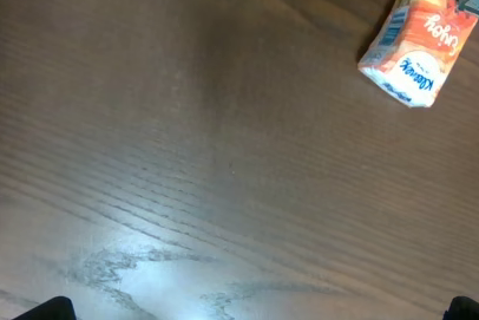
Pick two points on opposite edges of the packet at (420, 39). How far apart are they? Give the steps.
Actual span ≈ 5.3 cm
Edge pixels: (386, 20), (456, 60)
Apparent span = √((456 − 386)² + (60 − 20)²) = 81 px
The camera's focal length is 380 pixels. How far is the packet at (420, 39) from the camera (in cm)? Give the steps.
Distance from the camera = focal length × actual span / apparent span = 380 × 5.3 / 81 = 24.9 cm
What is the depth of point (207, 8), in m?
0.26
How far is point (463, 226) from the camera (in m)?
0.31
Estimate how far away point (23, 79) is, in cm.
25.2
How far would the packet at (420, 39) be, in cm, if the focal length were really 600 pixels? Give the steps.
Distance from the camera = focal length × actual span / apparent span = 600 × 5.3 / 81 = 39.3 cm
